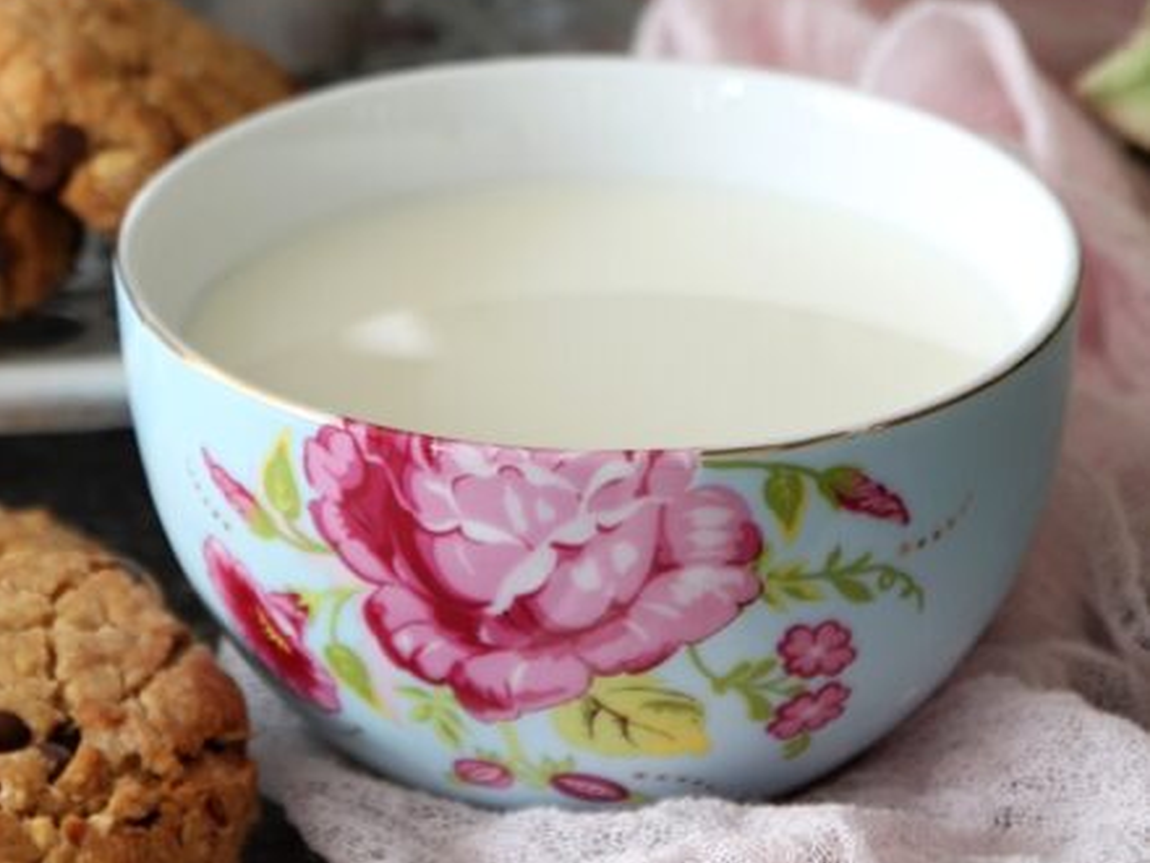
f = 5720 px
What's the minimum gripper opening that fits around the floral ceramic bowl located at 610,532? Spell it out. Twelve centimetres.
What's the range from the camera to the oat cookie located at 1,780? Spell it out. Seventy-two centimetres.
Please compute the straight-line distance between the floral ceramic bowl located at 610,532 and the oat cookie located at 1,780. Spell it out. Eight centimetres.
